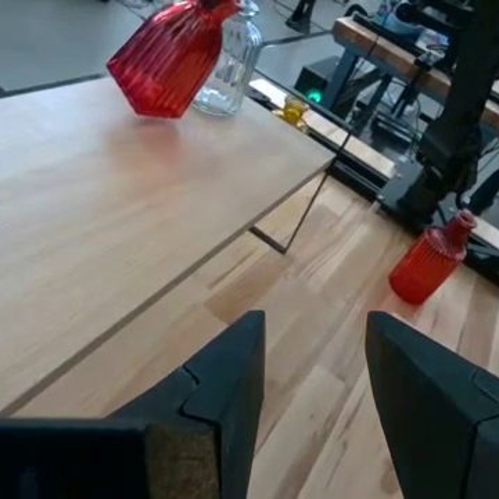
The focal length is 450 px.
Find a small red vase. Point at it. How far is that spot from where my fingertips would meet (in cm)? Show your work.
Where the fingertips would meet: pixel (323, 332), depth: about 11.0 cm
Small red vase: pixel (431, 261), depth: about 54.4 cm
Ahead = object depth - fingertip depth = 54.4 - 11.0 = 43.4 cm
Right of the fingertips: about 17.2 cm
Down from the fingertips: about -1.0 cm
Straight-line distance = sqrt(ahead^2 + right^2 + down^2) = sqrt(43.4^2 + 17.2^2 + (-1.0)^2) = 46.7 cm
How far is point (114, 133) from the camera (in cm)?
34.7
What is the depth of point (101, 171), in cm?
31.2
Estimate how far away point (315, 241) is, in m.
0.599
